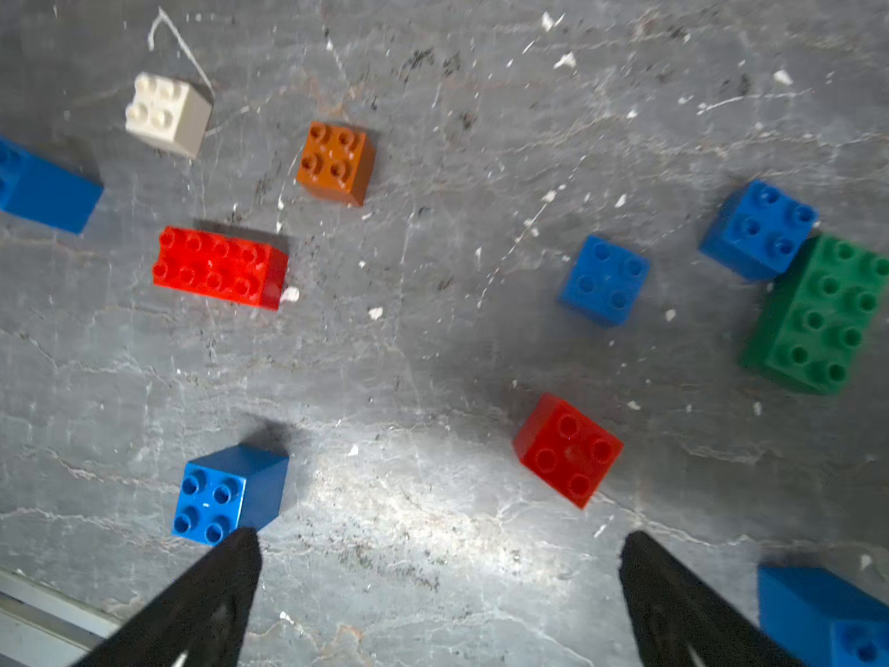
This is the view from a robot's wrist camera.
<question>Would the long red brick at x=219, y=267 have to move rightward in the image to sit directly above or below the long green brick at x=820, y=315?</question>
<answer>yes</answer>
<question>To extend this photo's scene beyond the gripper, continuing away from the red square brick at x=568, y=450, should I add canvas on the right or left edge?</question>
<answer>left</answer>
<question>To push the long red brick at x=219, y=267 toward the gripper, which side of it should your hand go on, right or left, as seen from the camera?</question>
<answer>left</answer>
<question>From the camera's view, which side of the red square brick at x=568, y=450 faces away from the long green brick at x=820, y=315, left or right, so a sideways reach there won't hit the long green brick at x=820, y=315?</question>
<answer>left</answer>
